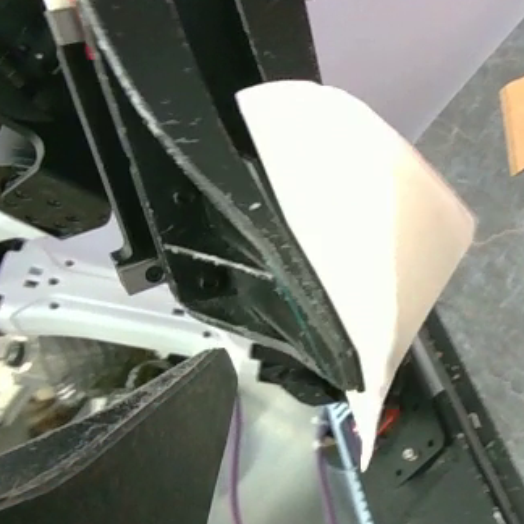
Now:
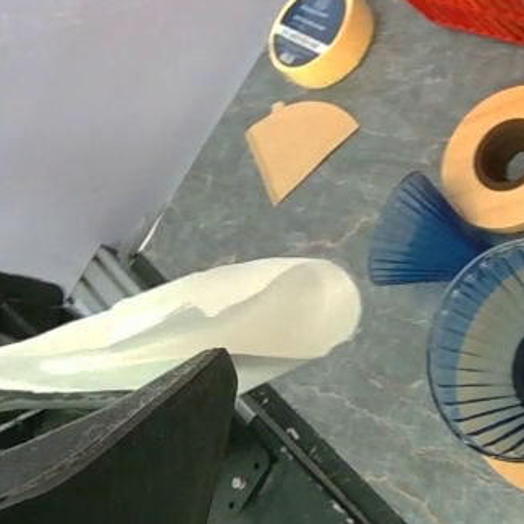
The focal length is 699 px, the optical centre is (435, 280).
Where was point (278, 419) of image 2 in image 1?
[465, 400]
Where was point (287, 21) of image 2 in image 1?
out of view
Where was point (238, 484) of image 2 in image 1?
[409, 455]
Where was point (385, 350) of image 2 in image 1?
out of view
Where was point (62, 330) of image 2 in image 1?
moved
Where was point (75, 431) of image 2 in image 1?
on the gripper
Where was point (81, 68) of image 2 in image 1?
out of view
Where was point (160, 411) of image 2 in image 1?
on the gripper
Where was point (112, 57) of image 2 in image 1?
out of view
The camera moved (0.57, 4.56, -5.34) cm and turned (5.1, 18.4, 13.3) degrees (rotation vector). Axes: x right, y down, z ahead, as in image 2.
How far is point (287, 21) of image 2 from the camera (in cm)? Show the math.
In image 1: out of view, so can't triangulate
Estimated depth ~ 71.2 cm
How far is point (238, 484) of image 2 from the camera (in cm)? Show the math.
In image 1: (409, 455)
Lens distortion: small
With the camera's turn undone = (409, 455) rotated by (-5.1, -18.4, -13.3) degrees = (225, 564)
Disparity in y = 564 - 484 = 80 px
Pixels from centre = 564 - 280 = 284 px
Depth = (focal length * move down - pixels from centre * move ahead) / disparity = (699 * 4.56 - 284 * (-5.34)) / 80 = (3187.44 - (-1516.56)) / 80 = 4704 / 80 = 58.8 cm
